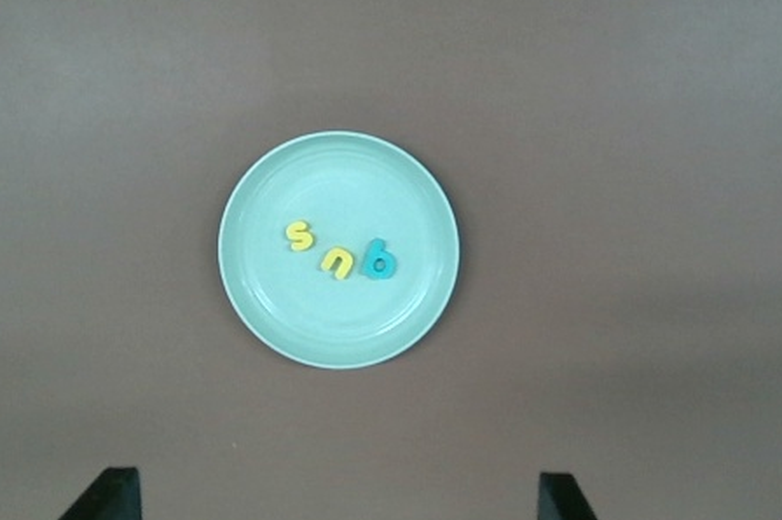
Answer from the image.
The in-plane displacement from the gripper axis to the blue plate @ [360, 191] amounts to 10 millimeters left and 55 millimeters up.
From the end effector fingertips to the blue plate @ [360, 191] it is 422 millimeters.
